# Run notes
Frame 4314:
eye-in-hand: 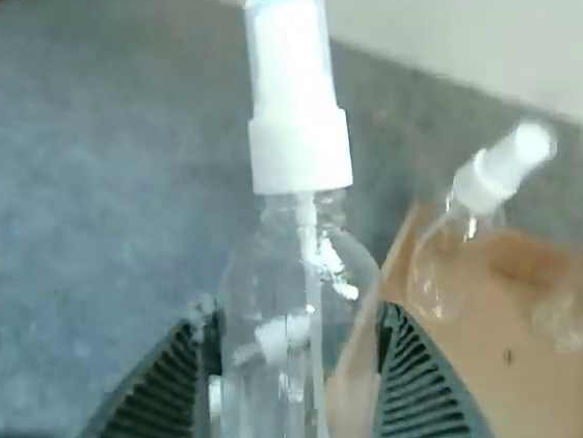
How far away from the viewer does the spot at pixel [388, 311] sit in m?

about 0.11 m

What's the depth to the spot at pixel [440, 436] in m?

about 0.08 m

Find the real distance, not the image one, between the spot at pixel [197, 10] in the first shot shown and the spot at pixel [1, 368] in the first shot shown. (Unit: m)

about 0.38 m

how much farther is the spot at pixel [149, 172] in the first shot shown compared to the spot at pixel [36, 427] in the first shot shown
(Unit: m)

about 0.11 m

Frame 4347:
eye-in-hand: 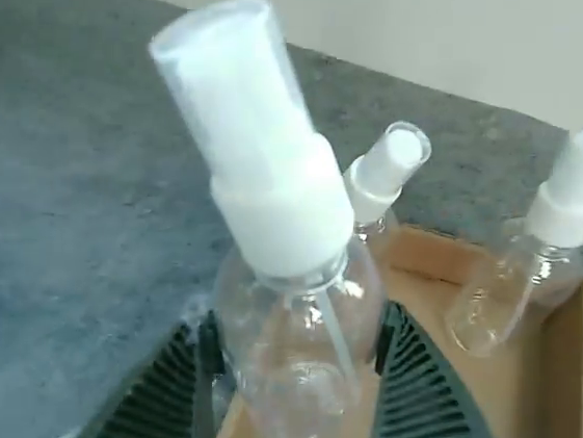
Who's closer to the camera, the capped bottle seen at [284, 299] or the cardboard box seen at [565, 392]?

the capped bottle

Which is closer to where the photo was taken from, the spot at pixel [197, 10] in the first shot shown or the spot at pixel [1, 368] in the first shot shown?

the spot at pixel [1, 368] in the first shot shown

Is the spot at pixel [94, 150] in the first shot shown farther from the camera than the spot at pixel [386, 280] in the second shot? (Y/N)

Y

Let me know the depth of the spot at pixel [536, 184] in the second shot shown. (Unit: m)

about 0.32 m

